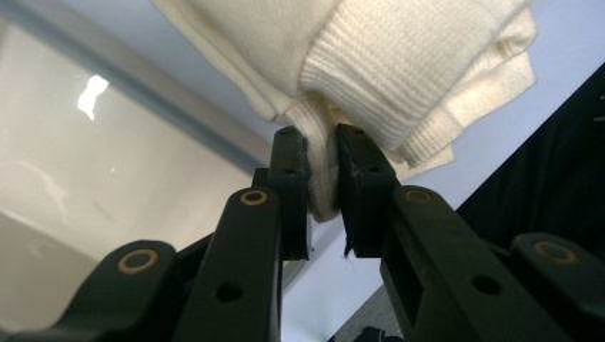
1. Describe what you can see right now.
My black gripper is holding a cream knitted fabric item over a pale surface, with a shiny, light-coloured panel on the left and dark fabric on the right.
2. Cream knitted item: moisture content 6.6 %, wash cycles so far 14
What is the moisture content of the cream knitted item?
The cream knitted item's moisture content is 6.6 %.
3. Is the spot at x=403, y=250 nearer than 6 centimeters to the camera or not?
no
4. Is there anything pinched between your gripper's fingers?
Yes, part of a knitted cloth item is held between them.
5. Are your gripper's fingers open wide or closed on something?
Closed on the fabric
